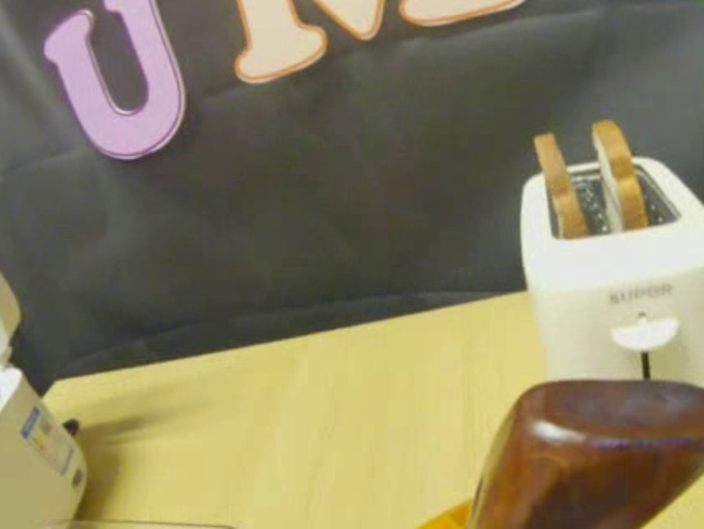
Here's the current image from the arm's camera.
quick check: the spot at (337,440) or the spot at (529,35) closer to cam? Answer: the spot at (337,440)
Which of the two, the spot at (264,108) or the spot at (275,420), is further from the camera? Answer: the spot at (264,108)
am i right that the spot at (138,506) is further from camera than the spot at (156,438)
True or false? Answer: false
Find the depth of the spot at (151,378). Answer: 68.9 centimeters
Determine the distance from the spot at (156,438) to the spot at (151,378). Answer: 15.1 centimeters
Find the distance between the spot at (529,35) and the spot at (337,440). Answer: 52.6 centimeters
